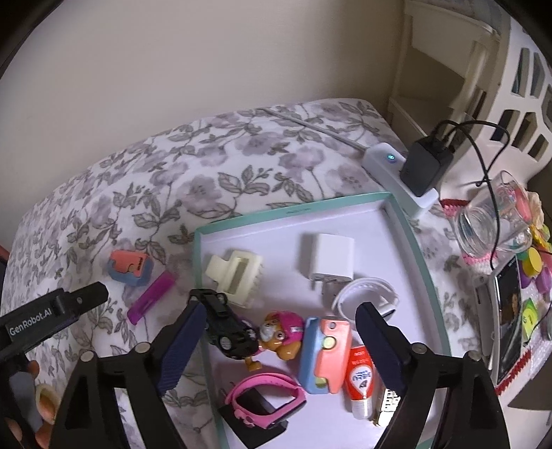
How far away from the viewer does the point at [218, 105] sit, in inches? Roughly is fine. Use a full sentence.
The point at [218, 105] appears at a camera distance of 16 inches.
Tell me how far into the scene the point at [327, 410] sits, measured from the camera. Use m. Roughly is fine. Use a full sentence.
The range from the camera to the point at [327, 410] is 0.15 metres.
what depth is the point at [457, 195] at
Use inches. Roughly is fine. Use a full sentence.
Looking through the camera, the point at [457, 195] is about 10 inches away.
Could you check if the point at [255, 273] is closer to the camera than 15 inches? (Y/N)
Y
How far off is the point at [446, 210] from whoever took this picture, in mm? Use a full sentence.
From the viewpoint of this photo, the point at [446, 210] is 257 millimetres away.
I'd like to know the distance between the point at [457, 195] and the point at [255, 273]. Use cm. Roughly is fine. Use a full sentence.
The 3D distance between the point at [457, 195] and the point at [255, 273] comes to 34 centimetres.
